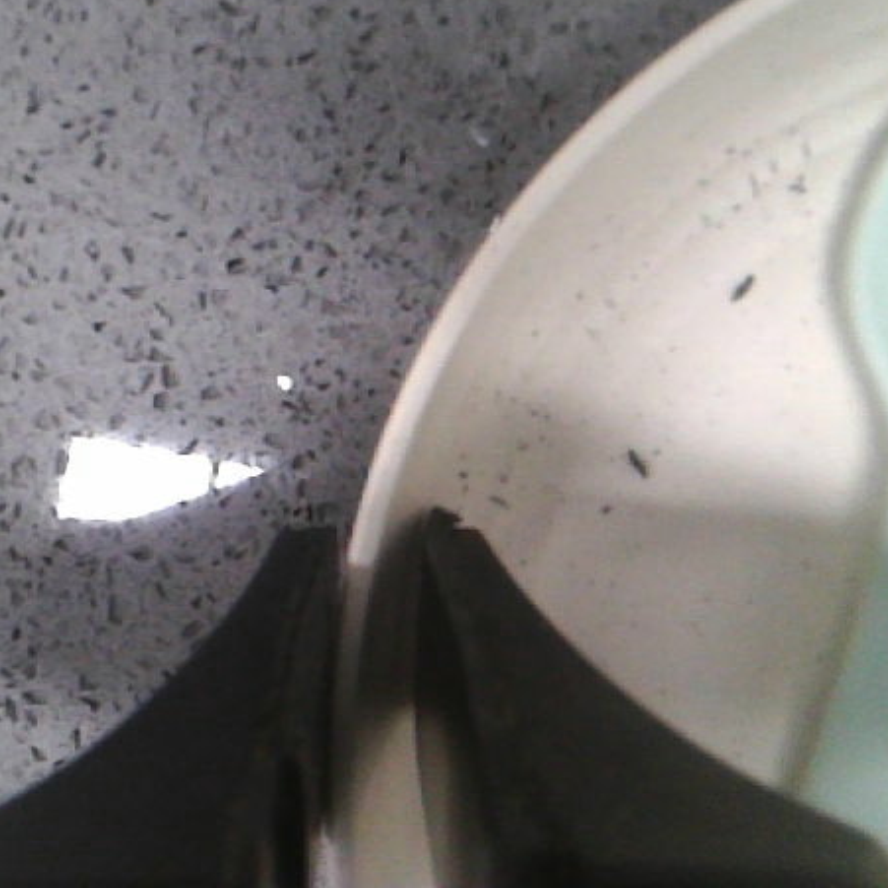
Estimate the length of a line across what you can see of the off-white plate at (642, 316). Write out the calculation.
True span ≈ 6.7 cm
Edges: (422, 352), (881, 465)
Span in the image = √((881 - 422)² + (465 - 352)²) = 473 px
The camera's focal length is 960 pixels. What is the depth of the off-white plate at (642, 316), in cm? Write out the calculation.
Depth = focal length · true span / span in the image = 960 · 6.7 / 473 = 13.6 cm
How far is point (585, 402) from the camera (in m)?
0.134
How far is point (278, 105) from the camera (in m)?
0.133
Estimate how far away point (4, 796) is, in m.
0.140
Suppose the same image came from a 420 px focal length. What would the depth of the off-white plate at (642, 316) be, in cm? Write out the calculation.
Depth = focal length · true span / span in the image = 420 · 6.7 / 473 = 5.9 cm
